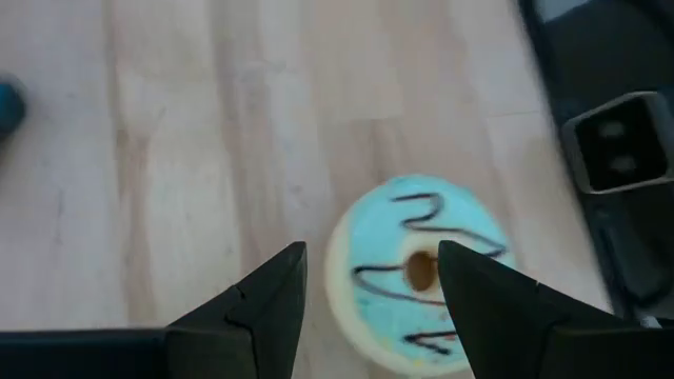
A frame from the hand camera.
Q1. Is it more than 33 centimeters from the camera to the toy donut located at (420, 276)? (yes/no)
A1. no

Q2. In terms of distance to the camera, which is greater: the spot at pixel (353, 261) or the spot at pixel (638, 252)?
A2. the spot at pixel (638, 252)

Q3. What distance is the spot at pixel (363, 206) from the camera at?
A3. roughly 13.8 centimeters

